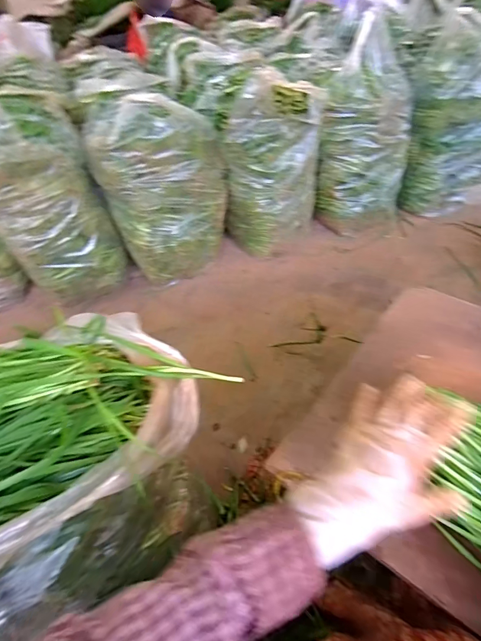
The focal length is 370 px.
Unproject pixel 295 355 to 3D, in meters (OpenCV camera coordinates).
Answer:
(0.147, 0.095, 1.000)

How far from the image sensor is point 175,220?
1085 millimetres

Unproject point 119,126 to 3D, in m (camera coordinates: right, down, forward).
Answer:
(-0.305, -0.488, 0.931)

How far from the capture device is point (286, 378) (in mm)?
950

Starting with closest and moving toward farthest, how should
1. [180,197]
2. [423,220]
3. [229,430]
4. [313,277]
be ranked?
[229,430] < [180,197] < [313,277] < [423,220]

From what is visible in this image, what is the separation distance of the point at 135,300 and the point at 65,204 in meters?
0.351

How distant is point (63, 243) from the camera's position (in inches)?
39.88

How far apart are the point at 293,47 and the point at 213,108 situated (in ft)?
1.675

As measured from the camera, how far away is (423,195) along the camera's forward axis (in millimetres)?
1307

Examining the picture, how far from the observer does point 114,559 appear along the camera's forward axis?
17.45 inches

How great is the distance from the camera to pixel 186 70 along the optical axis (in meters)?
1.237

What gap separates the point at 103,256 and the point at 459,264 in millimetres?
1122

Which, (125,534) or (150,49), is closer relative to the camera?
(125,534)

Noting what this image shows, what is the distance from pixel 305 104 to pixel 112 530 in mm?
1032

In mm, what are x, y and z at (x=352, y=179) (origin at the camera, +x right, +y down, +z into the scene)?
(369, -465, 1231)

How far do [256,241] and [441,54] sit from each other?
0.748m

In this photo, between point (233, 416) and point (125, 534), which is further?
point (233, 416)

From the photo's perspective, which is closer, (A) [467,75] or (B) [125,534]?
(B) [125,534]

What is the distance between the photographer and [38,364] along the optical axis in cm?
54.2

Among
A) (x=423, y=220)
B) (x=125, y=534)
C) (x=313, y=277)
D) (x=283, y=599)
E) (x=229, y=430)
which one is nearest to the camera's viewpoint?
(x=283, y=599)

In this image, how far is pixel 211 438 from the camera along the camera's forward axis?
0.852m

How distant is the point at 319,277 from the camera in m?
1.235

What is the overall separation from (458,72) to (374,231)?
487mm
